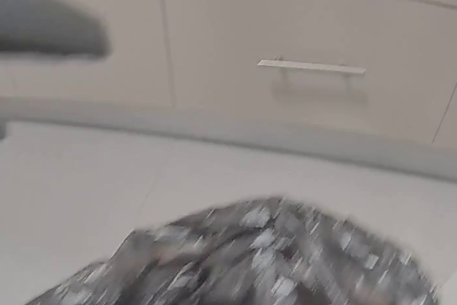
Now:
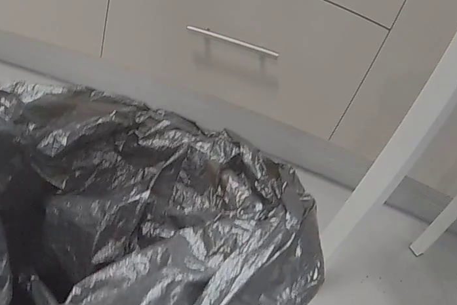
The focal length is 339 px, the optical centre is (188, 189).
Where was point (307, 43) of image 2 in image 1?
[391, 50]
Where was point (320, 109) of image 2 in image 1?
[418, 114]
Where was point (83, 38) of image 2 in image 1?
[150, 93]
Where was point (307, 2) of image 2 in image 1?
[383, 6]
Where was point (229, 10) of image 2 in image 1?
[297, 33]
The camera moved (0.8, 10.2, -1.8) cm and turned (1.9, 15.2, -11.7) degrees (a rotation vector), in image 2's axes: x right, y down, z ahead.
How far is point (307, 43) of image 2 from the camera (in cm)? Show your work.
Match in image 1: (391, 50)
Lens distortion: too large to triangulate
Depth by eye: about 50.3 cm
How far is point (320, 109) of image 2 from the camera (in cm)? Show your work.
Match in image 1: (418, 114)
Lens distortion: too large to triangulate
Depth by eye: about 56.6 cm
